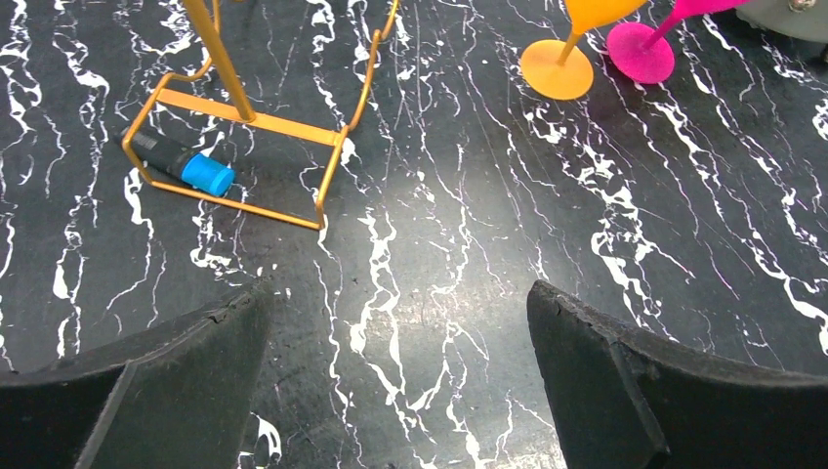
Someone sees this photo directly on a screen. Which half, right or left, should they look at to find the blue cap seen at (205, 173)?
left
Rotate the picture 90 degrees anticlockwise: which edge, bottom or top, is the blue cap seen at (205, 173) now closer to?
bottom
